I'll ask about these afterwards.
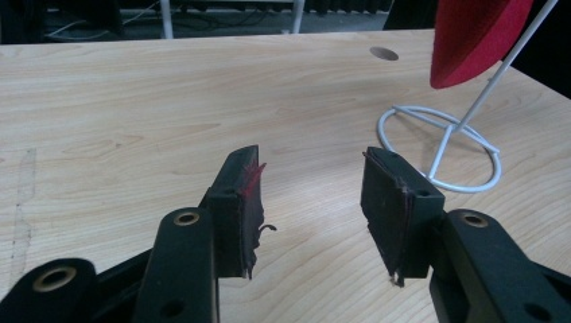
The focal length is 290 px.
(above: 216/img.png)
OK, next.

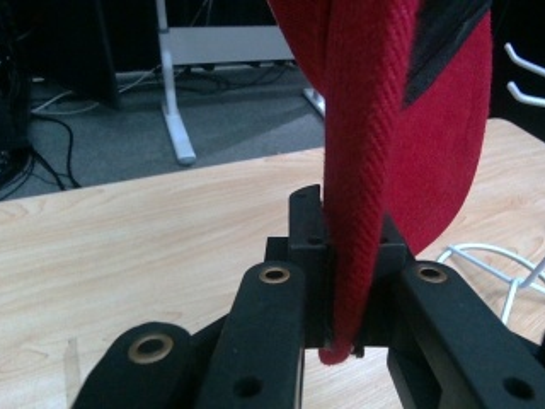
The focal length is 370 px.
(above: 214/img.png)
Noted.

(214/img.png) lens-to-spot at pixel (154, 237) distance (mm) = 380
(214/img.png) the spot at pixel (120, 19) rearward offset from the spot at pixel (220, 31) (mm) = 243
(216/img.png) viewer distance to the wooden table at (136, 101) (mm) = 298
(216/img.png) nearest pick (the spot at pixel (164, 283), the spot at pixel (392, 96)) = spot at pixel (164, 283)
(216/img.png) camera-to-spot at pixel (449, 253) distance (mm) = 67
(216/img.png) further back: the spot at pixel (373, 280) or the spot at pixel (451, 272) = spot at pixel (373, 280)
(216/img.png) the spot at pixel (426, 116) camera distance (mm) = 368
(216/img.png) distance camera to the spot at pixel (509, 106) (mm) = 427
